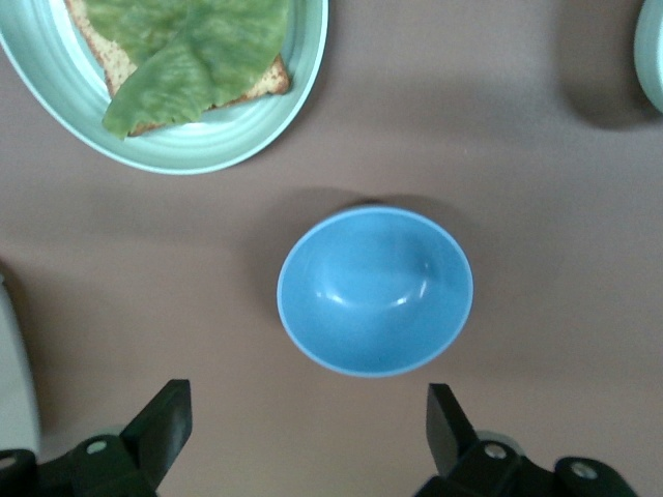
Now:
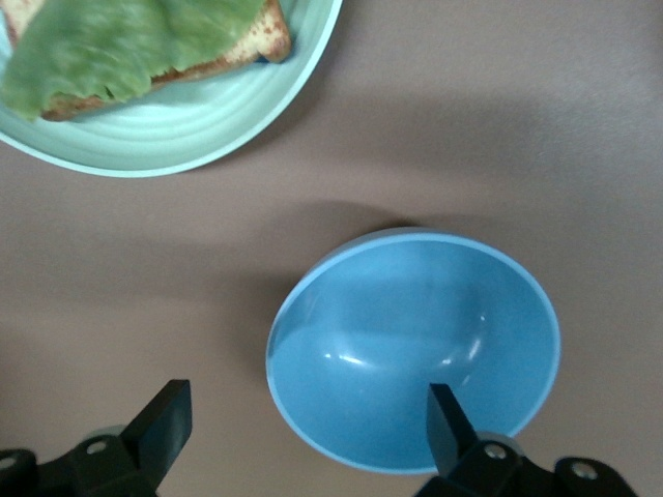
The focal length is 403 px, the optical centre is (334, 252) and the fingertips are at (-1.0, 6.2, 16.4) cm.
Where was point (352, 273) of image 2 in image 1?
[334, 236]
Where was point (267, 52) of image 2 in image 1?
[274, 90]
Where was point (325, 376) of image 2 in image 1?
[318, 310]
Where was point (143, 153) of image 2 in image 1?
[189, 157]
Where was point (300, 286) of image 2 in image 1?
[298, 244]
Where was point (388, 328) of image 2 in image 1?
[361, 276]
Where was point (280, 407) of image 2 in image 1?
[286, 329]
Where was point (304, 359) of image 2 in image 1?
[303, 298]
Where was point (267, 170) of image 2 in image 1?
[276, 167]
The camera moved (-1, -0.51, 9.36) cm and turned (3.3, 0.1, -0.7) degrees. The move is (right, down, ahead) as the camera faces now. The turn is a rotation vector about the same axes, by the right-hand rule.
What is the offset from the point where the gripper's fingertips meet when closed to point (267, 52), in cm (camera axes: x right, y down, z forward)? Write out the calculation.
Match in image 1: (274, 90)
Lens distortion: small
Corrected for the turn = (274, 90) rotated by (-3.3, -0.1, 0.7) degrees = (276, 116)
Parallax in y = 116 - 52 = 64 px
Pixels from centre = 116 - 252 = -136 px
Depth = (focal length * move down - pixels from centre * move ahead) / parallax = (403 * (-0.51) - (-136) * 9.36) / 64 = (-205.53 - (-1272.96)) / 64 = 1067.43 / 64 = 16.7 cm
Right of the camera = (x - centre x) * depth / focal length = (267 - 334) * 16.7 / 403 = -2.8 cm
Down from the camera = (y - centre y) * depth / focal length = (52 - 252) * 16.7 / 403 = -8.3 cm
From the fingertips = (right, down, depth) - fingertips = (-2.8, -8.3, 16.7) - (-1.0, 6.2, 16.4) = (-1.8, -14.5, 0.3) cm
Is that point where the fingertips would close? no
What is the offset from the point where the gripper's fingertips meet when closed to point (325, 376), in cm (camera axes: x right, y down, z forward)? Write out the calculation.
Match in image 1: (318, 310)
Lens distortion: small
Corrected for the turn = (318, 310) rotated by (-3.3, -0.1, 0.7) degrees = (316, 334)
Parallax in y = 334 - 376 = -42 px
Pixels from centre = 334 - 252 = 82 px
Depth = (focal length * move down - pixels from centre * move ahead) / parallax = (403 * (-0.51) - 82 * 9.36) / (-42) = (-205.53 - 767.52) / (-42) = -973.05 / (-42) = 23.2 cm
Right of the camera = (x - centre x) * depth / focal length = (325 - 334) * 23.2 / 403 = -0.5 cm
Down from the camera = (y - centre y) * depth / focal length = (376 - 252) * 23.2 / 403 = 7.1 cm
From the fingertips = (right, down, depth) - fingertips = (-0.5, 7.1, 23.2) - (-1.0, 6.2, 16.4) = (0.5, 0.9, 6.8) cm
Is that point where the fingertips would close? no
